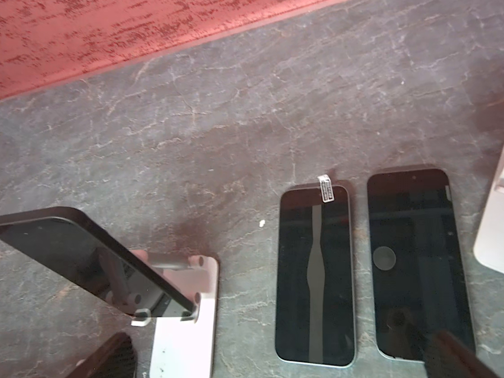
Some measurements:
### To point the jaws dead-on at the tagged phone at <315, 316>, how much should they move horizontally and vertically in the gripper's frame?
right 3.7 centimeters, then down 13.1 centimeters

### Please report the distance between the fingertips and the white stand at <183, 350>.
approximately 23.9 centimeters

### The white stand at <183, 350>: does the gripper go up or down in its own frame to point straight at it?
down

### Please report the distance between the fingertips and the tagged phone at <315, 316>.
approximately 18.3 centimeters

